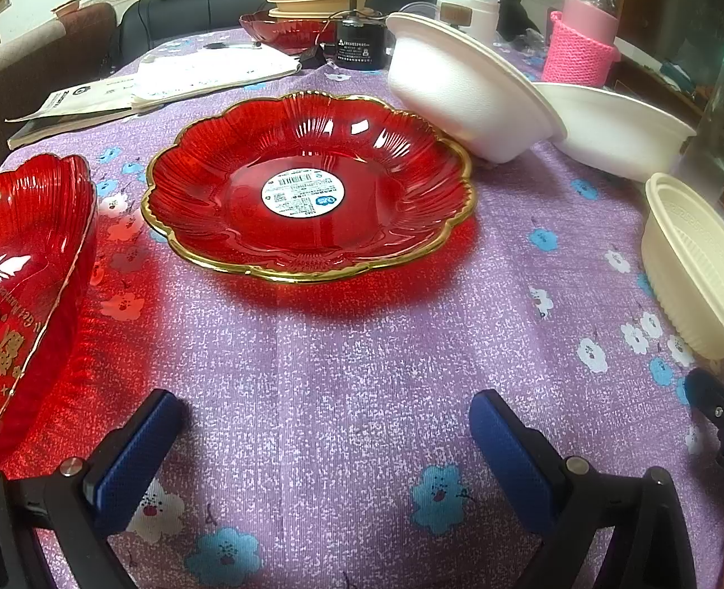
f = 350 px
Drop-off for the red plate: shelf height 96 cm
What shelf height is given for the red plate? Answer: 96 cm
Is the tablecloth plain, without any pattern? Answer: No, it has flowers
Report the depth value at the point at <559, 206>. Use centimeters. Return JSON. Answer: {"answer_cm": 19.5}
Which is the far one, the point at <472, 68> or the point at <336, 40>? Return JSON. Answer: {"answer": "point at <336, 40>"}
Which is nearest the camera out of the red gold-rimmed plate at pixel <308, 188> and the point at pixel <360, 39>? Return JSON. Answer: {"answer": "red gold-rimmed plate"}
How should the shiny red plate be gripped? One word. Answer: Gently
I'd like to know how much farther the point at <156, 40> is than the point at <379, 471> from where the camera is. Use centimeters. Return JSON. Answer: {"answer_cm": 82.0}
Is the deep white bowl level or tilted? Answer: Tilted
